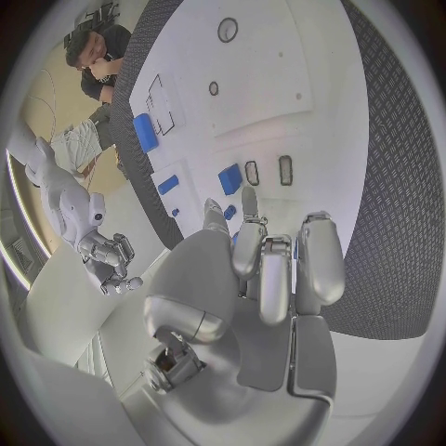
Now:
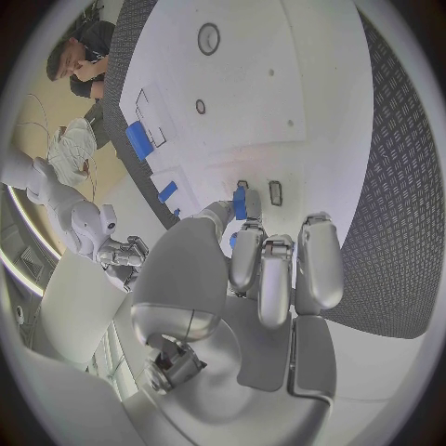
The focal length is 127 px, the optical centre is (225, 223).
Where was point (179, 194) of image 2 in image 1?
[180, 190]
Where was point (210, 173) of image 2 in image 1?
[216, 159]
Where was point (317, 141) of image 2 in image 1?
[322, 112]
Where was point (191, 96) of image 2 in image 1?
[206, 79]
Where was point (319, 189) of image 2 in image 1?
[328, 161]
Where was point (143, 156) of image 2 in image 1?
[147, 149]
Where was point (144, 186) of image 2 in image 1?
[141, 187]
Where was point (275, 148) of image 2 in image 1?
[284, 121]
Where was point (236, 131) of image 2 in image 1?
[247, 108]
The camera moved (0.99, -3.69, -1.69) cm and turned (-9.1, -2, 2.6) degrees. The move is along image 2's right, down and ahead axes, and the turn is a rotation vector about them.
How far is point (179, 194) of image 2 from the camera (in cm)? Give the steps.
In image 1: (180, 190)
Lens distortion: too large to triangulate
Depth ≈ 23.9 cm
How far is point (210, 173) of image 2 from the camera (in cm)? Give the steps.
In image 1: (216, 159)
Lens distortion: too large to triangulate
Depth ≈ 16.2 cm
